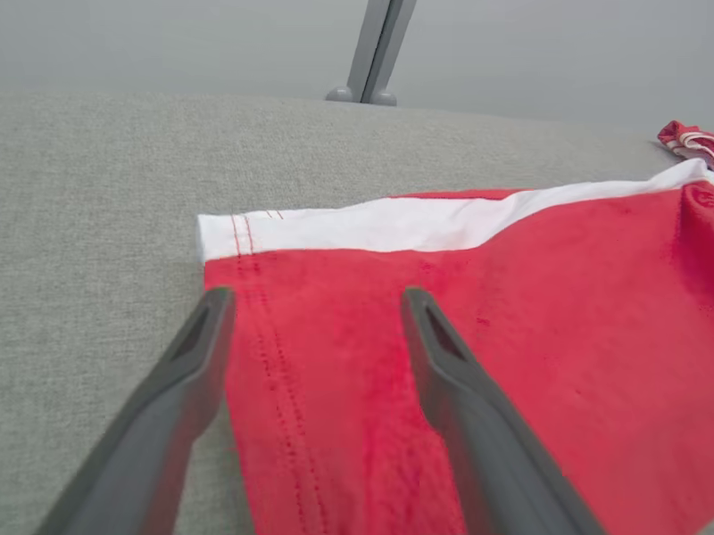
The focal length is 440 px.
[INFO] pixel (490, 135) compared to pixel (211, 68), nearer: pixel (490, 135)
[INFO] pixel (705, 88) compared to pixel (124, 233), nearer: pixel (124, 233)
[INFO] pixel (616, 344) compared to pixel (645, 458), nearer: pixel (645, 458)
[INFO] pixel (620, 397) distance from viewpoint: 16.7 cm
